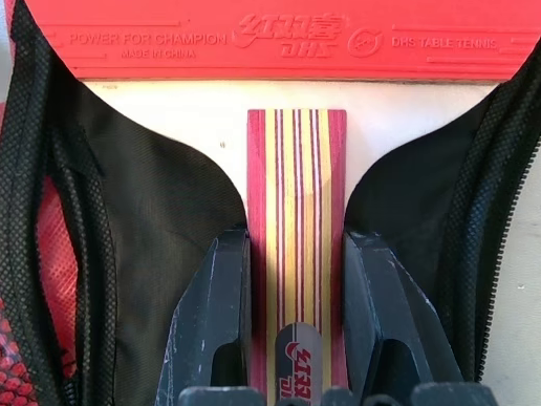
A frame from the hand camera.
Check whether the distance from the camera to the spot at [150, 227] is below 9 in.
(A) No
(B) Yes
(B) Yes
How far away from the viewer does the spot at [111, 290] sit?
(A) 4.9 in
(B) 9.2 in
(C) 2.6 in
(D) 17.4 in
(A) 4.9 in
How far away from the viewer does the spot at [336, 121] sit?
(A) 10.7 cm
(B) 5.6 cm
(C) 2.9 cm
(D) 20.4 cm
(A) 10.7 cm
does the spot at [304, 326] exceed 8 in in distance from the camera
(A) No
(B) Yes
(A) No
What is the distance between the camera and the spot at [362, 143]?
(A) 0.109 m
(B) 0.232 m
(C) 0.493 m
(A) 0.109 m
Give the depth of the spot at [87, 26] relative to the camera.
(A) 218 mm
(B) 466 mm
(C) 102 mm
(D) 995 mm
(C) 102 mm
